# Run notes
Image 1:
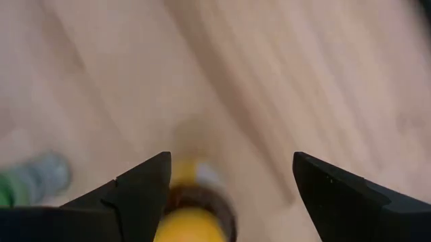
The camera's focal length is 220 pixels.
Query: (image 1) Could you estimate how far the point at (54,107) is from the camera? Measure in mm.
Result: About 238 millimetres.
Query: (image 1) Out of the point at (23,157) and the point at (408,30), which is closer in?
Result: The point at (23,157).
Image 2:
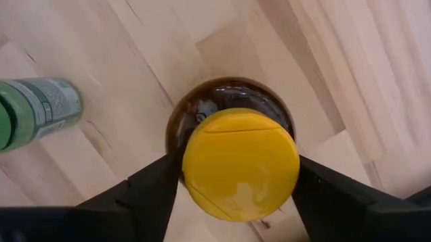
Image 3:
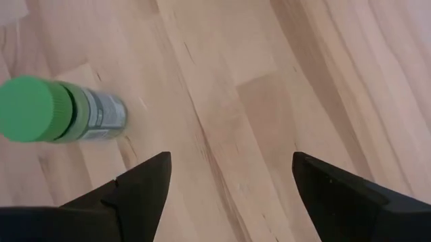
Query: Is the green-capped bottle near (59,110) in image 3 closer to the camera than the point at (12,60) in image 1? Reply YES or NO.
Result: YES.
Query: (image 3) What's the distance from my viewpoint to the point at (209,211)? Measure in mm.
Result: About 219 millimetres.
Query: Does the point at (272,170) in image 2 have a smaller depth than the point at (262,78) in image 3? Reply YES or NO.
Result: YES.
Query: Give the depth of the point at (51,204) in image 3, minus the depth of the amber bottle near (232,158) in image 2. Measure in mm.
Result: 153 millimetres.
